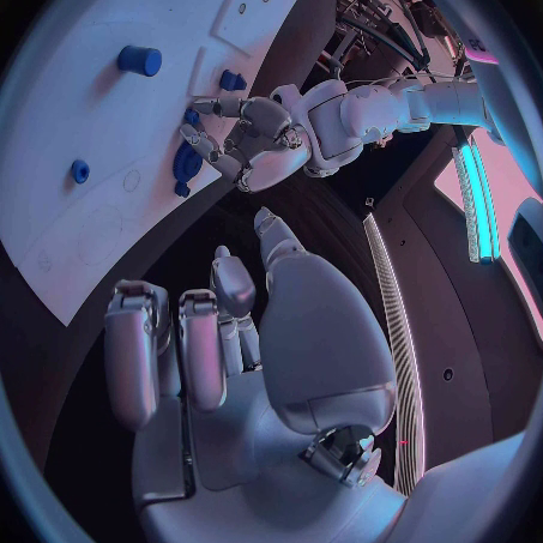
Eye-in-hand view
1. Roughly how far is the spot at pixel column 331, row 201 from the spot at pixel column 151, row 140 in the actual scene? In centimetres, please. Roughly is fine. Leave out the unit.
228
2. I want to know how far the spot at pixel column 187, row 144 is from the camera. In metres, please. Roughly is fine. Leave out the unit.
0.19
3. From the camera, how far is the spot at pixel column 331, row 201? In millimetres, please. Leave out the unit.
2090
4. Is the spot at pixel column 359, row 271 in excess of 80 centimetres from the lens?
yes
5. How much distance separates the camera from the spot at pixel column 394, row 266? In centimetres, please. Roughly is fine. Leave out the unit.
191
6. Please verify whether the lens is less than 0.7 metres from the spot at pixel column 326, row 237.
no
